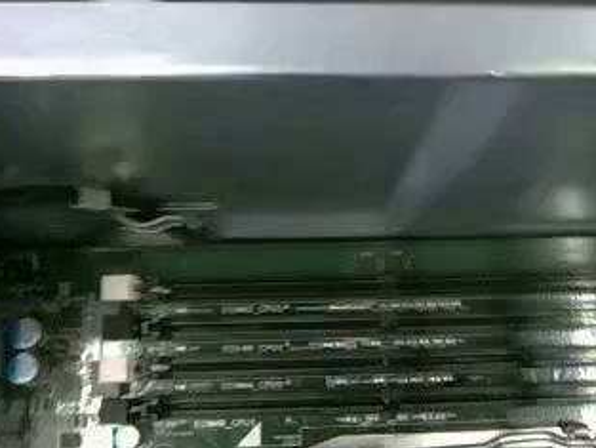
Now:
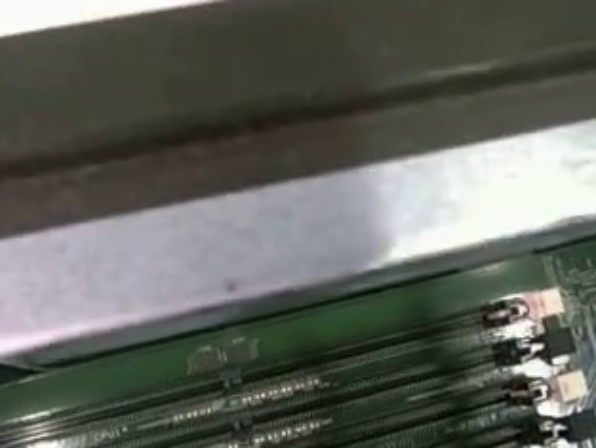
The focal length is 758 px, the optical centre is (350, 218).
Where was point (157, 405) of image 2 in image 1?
[318, 291]
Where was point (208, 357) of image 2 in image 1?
[368, 261]
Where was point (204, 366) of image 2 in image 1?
[363, 269]
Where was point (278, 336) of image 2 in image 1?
[433, 257]
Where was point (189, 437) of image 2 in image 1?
[340, 325]
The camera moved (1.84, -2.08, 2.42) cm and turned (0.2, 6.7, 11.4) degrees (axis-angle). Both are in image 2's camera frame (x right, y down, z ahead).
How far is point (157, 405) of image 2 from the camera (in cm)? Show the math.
Match in image 1: (318, 291)
Lens distortion: small
With the camera's turn undone = (318, 291) rotated by (-0.2, -6.7, -11.4) degrees = (245, 308)
Parallax in y = 308 − 405 = -97 px
Pixels from centre = 308 − 218 = 90 px
Depth = (focal length × move down − pixels from centre × move ahead) / parallax = (758 × (-2.08) − 90 × 2.42) / (-97) = (-1576.64 − 217.8) / (-97) = -1794.44 / (-97) = 18.5 cm
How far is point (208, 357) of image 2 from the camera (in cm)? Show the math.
Match in image 1: (368, 261)
Lens distortion: small
With the camera's turn undone = (368, 261) rotated by (-0.2, -6.7, -11.4) degrees = (288, 268)
Parallax in y = 268 − 357 = -89 px
Pixels from centre = 268 − 218 = 50 px
Depth = (focal length × move down − pixels from centre × move ahead) / parallax = (758 × (-2.08) − 50 × 2.42) / (-89) = (-1576.64 − 121) / (-89) = -1697.64 / (-89) = 19.1 cm
